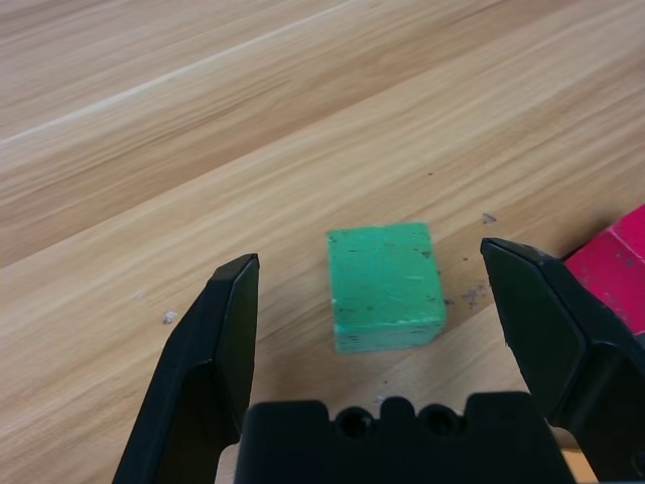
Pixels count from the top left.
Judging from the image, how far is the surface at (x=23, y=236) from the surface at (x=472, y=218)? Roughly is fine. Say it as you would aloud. Twenty-three centimetres.
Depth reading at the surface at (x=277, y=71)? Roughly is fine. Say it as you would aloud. Twenty-six centimetres.
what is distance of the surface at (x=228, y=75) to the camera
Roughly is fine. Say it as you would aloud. Twenty-six centimetres.
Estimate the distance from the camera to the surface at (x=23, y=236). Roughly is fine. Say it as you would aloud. Twenty-one centimetres.
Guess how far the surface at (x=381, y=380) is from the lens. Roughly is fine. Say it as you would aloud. Seventeen centimetres.
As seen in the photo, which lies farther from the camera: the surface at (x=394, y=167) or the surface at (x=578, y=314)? The surface at (x=394, y=167).
